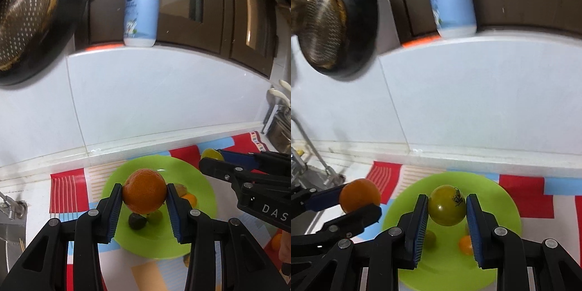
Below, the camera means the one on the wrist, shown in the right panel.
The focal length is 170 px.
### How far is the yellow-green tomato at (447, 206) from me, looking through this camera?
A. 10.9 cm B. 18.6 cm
A

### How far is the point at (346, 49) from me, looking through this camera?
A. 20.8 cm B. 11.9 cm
A

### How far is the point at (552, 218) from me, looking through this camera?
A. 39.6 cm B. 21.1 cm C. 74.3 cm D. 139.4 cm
B

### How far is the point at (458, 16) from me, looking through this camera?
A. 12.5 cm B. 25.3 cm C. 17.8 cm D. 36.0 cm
C

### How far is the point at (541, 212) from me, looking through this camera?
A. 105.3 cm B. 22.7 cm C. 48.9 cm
B

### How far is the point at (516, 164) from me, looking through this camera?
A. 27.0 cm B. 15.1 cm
A

